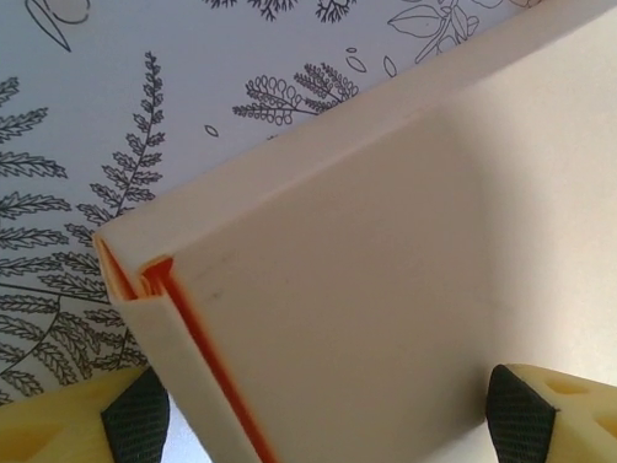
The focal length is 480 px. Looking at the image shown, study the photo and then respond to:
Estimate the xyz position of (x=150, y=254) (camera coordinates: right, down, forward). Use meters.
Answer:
(-0.020, 0.003, 0.061)

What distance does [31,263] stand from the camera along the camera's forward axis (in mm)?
87

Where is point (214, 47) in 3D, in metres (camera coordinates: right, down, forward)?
(-0.019, -0.037, 0.096)

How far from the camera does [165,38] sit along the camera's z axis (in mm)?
91

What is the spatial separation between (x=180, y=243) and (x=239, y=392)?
0.02 meters

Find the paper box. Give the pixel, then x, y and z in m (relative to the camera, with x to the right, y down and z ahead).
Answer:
[438,248], at (0.022, 0.003, 0.082)

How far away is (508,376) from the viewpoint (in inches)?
3.36

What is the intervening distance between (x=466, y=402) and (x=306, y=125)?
0.07 meters

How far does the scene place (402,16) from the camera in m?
0.12

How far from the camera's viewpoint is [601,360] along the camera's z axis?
0.11m

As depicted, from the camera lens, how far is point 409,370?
84mm

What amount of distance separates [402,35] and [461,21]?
0.071 feet

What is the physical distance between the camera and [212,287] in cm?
6.5

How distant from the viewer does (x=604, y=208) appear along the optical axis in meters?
0.10

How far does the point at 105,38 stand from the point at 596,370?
0.13 m

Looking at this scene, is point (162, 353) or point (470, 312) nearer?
point (162, 353)

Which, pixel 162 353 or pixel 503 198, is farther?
pixel 503 198

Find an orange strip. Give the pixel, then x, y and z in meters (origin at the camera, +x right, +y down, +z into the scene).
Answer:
[218,370], at (-0.013, 0.019, 0.068)
